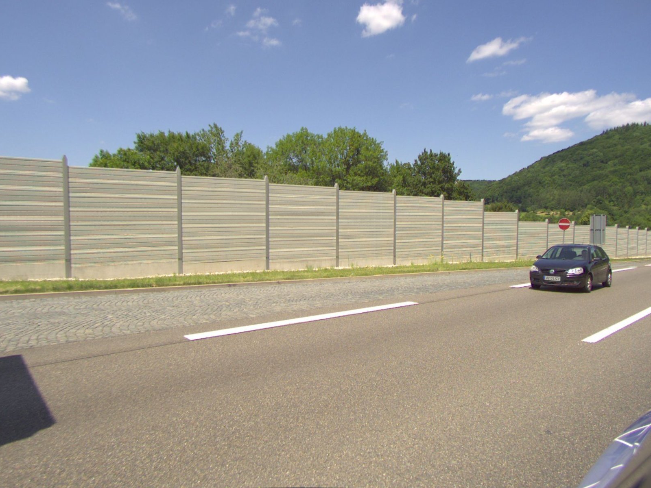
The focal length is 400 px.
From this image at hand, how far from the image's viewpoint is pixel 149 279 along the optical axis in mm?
12734

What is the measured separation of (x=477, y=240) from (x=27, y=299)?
24.8 meters

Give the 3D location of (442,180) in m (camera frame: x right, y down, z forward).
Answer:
(17.50, -9.21, 61.60)

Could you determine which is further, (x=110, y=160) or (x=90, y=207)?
(x=110, y=160)

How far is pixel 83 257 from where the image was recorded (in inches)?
565

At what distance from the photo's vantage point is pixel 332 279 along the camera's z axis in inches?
579

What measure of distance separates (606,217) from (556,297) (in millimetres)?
26716

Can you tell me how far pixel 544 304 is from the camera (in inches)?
395

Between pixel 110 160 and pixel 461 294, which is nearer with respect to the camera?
pixel 461 294

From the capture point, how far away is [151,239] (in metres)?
15.7

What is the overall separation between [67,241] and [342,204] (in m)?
12.4

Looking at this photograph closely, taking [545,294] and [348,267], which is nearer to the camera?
[545,294]

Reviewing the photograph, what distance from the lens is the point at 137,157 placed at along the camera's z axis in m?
39.8

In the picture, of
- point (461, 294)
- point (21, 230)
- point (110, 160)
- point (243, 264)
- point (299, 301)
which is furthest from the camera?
point (110, 160)

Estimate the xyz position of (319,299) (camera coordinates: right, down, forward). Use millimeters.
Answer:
(-169, 1356, 10194)

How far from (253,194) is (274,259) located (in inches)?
120

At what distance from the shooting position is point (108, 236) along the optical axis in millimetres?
14801

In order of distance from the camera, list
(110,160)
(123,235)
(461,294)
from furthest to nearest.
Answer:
(110,160) > (123,235) > (461,294)

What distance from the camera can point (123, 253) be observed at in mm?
15095

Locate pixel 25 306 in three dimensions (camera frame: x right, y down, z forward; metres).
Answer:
(-6.51, 1.30, 8.44)

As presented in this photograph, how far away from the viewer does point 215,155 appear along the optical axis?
150ft

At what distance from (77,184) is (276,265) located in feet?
28.6

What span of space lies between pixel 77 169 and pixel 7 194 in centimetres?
230
